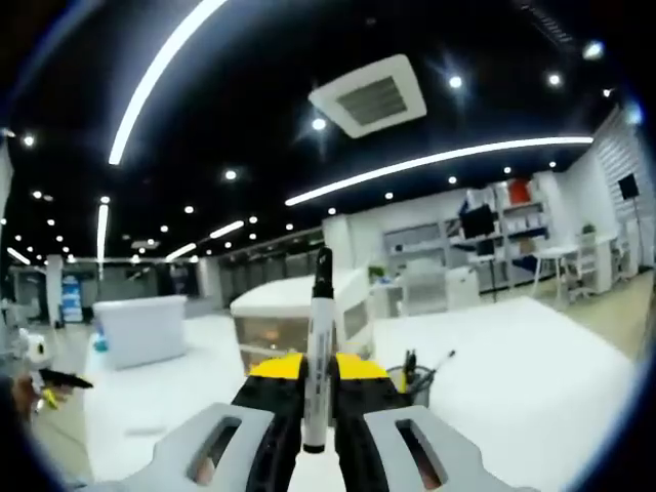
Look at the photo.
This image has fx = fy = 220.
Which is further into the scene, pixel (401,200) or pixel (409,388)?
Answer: Pixel (401,200) is farther.
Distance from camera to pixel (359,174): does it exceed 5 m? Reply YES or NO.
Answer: NO
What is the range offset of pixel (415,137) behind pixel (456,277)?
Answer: 0.49 m more distance.
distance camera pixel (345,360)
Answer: It's 0.10 m away.
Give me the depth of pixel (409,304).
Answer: 1.84 m or so.
